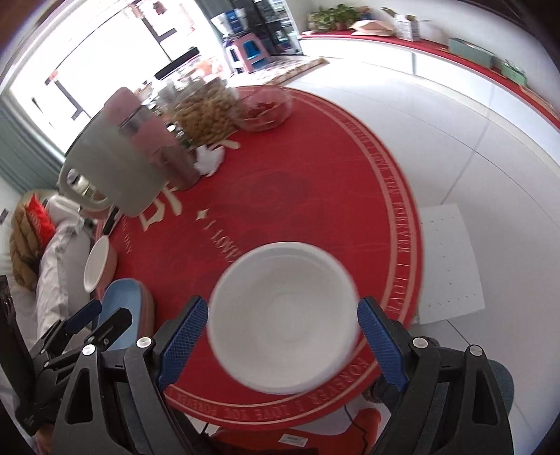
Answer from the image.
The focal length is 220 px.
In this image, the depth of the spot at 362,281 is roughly 8.0 inches.
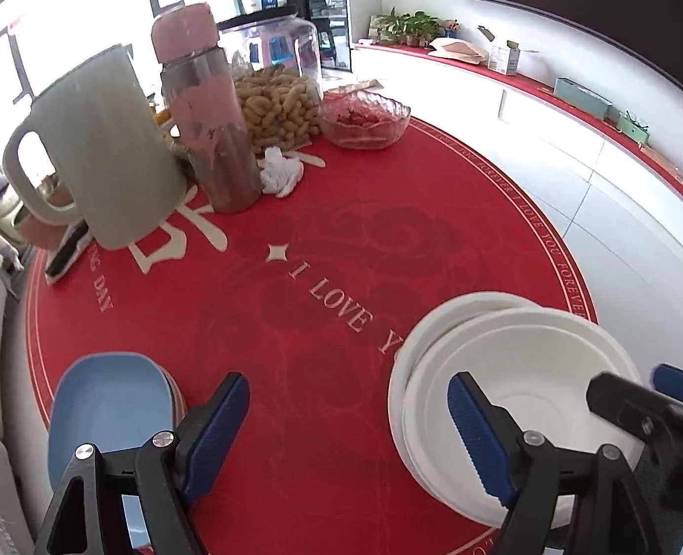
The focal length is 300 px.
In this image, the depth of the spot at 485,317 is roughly 6.1 inches.
